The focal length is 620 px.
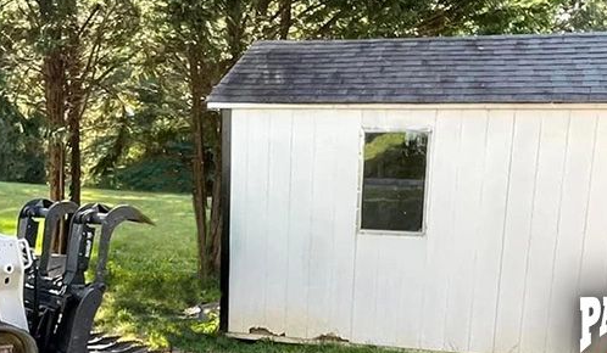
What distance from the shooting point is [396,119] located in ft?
18.1

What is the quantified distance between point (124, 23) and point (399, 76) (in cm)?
442

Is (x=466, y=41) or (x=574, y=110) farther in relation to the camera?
(x=466, y=41)

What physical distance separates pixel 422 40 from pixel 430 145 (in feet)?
4.59

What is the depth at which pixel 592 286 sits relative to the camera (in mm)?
5314

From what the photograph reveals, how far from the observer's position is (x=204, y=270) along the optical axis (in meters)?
8.94

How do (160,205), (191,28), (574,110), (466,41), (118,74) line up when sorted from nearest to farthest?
(574,110) < (466,41) < (191,28) < (118,74) < (160,205)

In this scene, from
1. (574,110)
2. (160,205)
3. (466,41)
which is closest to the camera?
(574,110)

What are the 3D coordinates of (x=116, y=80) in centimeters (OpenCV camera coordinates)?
(-278, -142, 902)

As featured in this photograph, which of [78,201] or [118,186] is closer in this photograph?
[78,201]

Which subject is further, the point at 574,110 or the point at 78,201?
the point at 78,201

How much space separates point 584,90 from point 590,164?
610 millimetres

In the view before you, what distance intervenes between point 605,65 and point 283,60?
290 centimetres

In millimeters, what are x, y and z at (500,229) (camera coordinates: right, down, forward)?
(1678, 457, 5419)

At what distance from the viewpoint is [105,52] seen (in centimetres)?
873

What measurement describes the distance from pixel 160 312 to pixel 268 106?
2.99 m

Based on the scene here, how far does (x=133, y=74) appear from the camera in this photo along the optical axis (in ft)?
29.3

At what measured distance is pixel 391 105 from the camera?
5493 mm

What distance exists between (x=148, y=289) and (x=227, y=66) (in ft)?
10.7

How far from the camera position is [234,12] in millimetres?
7811

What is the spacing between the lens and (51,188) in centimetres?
882

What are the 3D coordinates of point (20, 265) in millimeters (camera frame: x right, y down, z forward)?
(-2143, 677, 4510)

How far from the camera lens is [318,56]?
629 cm
